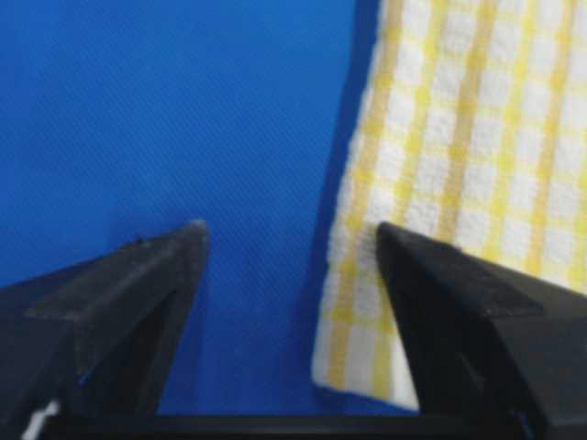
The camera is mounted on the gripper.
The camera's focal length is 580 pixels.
Input: What depth would a depth sensor at the camera report for the spot at (104, 226)?
[A] 3.3 inches [B] 1.8 inches [C] 5.9 inches [D] 10.6 inches
Output: C
Input: What distance separates the spot at (550, 159) from the camera?
[A] 6.4 inches [B] 12.9 inches
Output: A
Input: depth from camera for the spot at (393, 129)
[A] 22.6 inches [B] 6.1 inches [C] 11.8 inches
Output: B
Input: Checking: how far is the spot at (371, 390) from my camera right now?
[A] 8.2 inches [B] 5.8 inches
Output: B
Input: distance from camera to the spot at (193, 81)?
[A] 9.2 inches [B] 6.0 inches
Output: B
